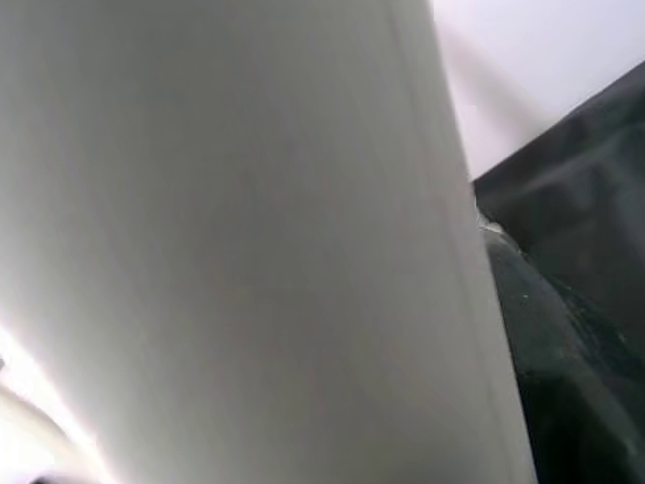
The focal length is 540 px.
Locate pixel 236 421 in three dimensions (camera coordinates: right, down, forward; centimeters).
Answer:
(-1.0, 2.1, 6.2)

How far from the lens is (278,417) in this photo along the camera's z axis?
62mm

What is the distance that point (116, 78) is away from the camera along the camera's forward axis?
2.01 inches

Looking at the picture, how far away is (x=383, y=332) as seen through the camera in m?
0.061

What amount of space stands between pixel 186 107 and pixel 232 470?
0.043 meters

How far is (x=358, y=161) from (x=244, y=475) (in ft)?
0.131

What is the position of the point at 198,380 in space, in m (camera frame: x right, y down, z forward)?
(-0.014, 0.016, 0.060)

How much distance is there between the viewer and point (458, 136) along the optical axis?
0.199 ft

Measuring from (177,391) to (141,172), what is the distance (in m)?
0.025

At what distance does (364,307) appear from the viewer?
0.060 metres

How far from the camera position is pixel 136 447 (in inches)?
2.50

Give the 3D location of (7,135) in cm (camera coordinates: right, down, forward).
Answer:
(-3.1, -1.0, 5.1)

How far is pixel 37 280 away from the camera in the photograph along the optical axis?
5.6 centimetres

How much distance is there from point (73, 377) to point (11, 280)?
13mm

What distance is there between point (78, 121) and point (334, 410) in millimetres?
42

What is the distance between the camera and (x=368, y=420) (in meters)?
0.063

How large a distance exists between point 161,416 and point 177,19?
4.3cm

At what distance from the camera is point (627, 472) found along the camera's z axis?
63 mm
